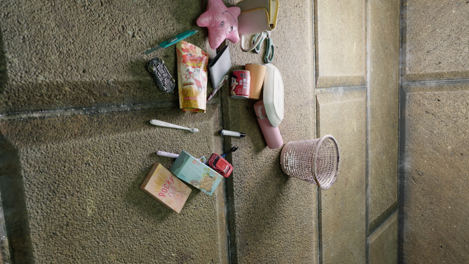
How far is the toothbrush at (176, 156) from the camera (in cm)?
103.6
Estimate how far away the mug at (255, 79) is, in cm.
123.6
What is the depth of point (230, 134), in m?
1.196
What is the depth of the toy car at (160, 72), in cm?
95.7
